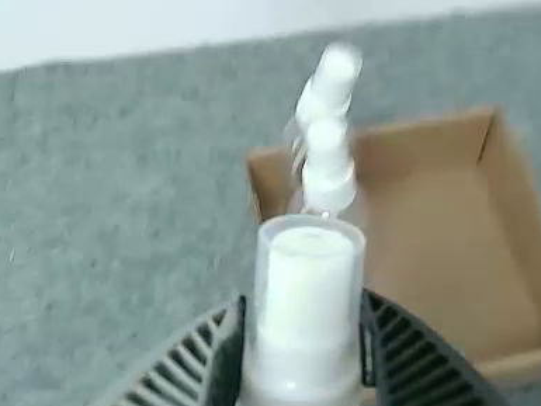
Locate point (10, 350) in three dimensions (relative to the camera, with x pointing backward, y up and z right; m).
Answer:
(-0.381, -0.086, -0.150)

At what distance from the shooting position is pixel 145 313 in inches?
15.24

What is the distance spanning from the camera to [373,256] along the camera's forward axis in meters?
0.394

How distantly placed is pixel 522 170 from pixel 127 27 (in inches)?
12.02

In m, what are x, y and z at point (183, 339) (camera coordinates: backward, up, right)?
(-0.115, -0.025, -0.016)

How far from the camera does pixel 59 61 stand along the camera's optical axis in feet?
1.676

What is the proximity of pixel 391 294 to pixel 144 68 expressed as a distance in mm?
270

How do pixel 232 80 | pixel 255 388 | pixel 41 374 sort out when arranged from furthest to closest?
1. pixel 232 80
2. pixel 41 374
3. pixel 255 388

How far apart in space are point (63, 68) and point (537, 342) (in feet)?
1.308

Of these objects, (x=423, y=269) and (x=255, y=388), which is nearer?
(x=255, y=388)

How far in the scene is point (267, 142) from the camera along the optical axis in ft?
1.506

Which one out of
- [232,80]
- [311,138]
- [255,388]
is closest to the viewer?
[255,388]

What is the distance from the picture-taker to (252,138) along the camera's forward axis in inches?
18.20

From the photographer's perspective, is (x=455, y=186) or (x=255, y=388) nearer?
(x=255, y=388)

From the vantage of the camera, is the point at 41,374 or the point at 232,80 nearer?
the point at 41,374

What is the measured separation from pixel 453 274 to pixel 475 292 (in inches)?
0.69

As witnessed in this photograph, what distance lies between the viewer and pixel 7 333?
0.388 m

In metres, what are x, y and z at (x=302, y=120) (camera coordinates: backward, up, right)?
(-0.313, 0.041, 0.016)

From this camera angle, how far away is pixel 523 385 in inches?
13.14

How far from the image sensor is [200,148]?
0.461 m

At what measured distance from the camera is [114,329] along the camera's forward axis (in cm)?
38.3

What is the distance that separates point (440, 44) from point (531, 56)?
0.072 meters

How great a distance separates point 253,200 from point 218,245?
5.1 centimetres
